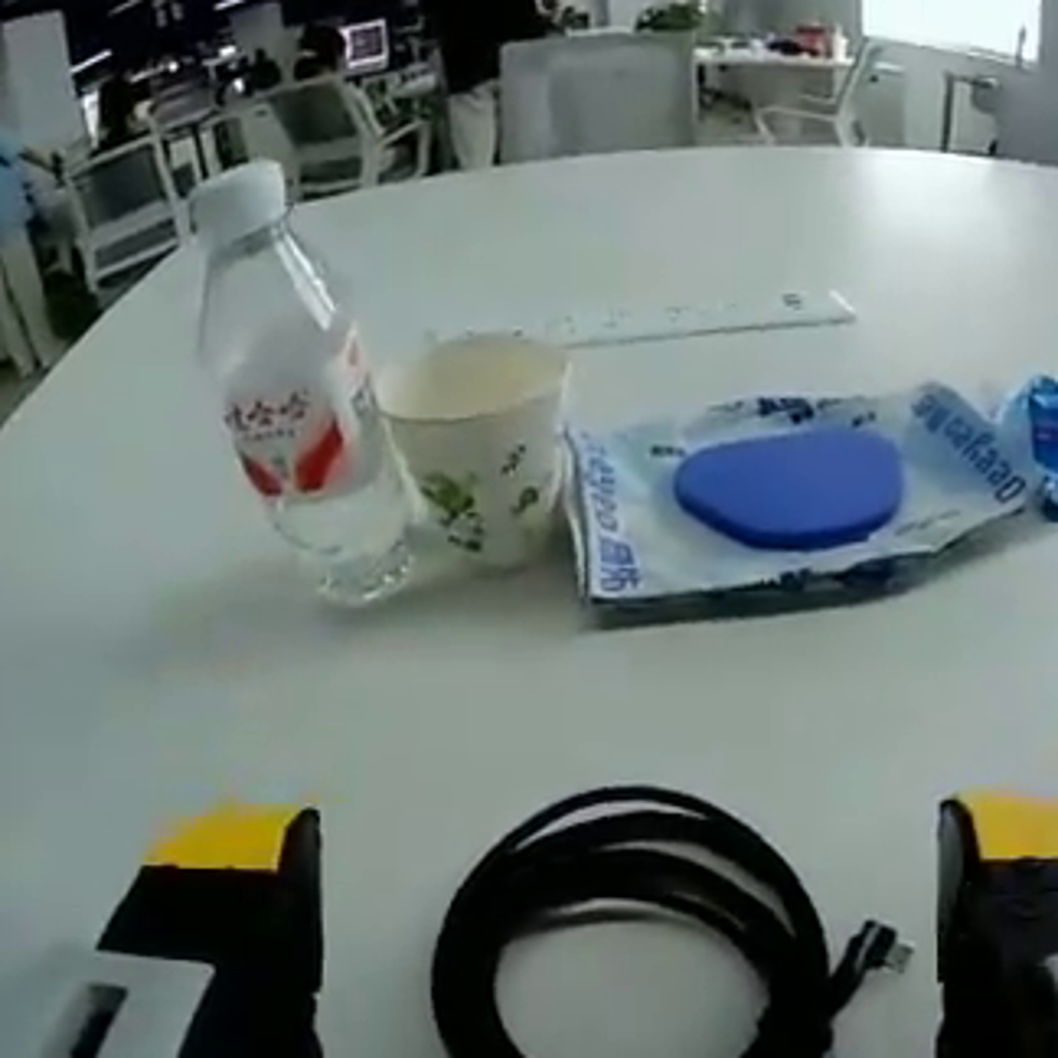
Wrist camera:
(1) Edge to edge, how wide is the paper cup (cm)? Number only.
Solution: 5.9
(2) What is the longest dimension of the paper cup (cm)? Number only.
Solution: 8.8
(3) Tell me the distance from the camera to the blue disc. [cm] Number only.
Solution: 29.9
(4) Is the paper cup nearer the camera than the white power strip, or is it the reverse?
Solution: paper cup
